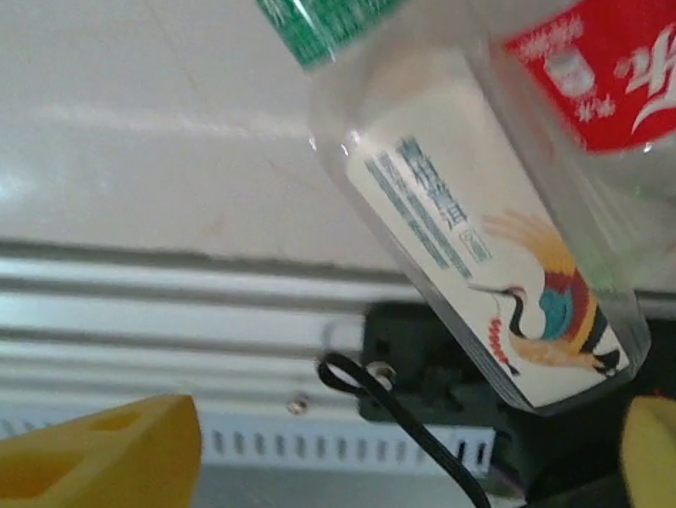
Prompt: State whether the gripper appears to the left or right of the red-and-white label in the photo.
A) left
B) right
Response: A) left

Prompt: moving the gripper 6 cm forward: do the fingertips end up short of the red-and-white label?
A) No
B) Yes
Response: B) Yes

